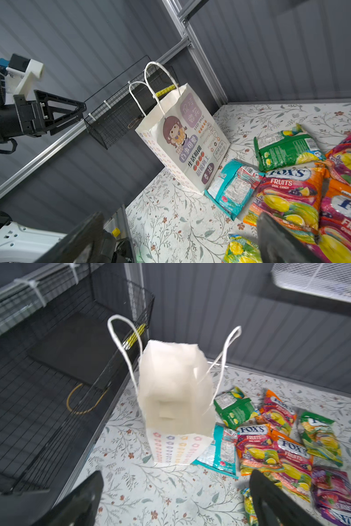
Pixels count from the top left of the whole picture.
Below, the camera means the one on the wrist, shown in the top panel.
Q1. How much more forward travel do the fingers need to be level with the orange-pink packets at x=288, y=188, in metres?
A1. Roughly 0.178m

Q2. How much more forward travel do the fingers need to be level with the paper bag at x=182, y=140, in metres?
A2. Roughly 0.328m

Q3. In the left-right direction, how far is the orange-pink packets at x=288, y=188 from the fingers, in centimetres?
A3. Right by 23.2cm

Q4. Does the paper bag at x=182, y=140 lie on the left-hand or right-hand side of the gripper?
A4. Right

